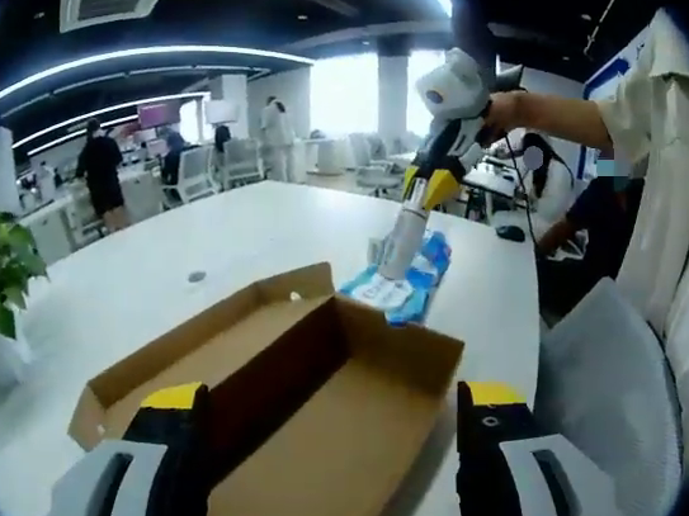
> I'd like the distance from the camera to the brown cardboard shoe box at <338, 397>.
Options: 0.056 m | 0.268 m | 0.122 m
0.268 m
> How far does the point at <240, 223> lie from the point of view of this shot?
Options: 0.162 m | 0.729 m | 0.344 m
0.729 m
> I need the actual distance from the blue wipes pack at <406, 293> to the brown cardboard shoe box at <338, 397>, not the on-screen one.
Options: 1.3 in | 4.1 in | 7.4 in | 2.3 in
7.4 in
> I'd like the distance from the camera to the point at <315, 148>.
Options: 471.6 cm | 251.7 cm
471.6 cm
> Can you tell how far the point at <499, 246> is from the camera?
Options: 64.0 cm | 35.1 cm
64.0 cm
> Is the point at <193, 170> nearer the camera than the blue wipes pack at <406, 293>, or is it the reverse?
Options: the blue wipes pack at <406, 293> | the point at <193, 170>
the blue wipes pack at <406, 293>
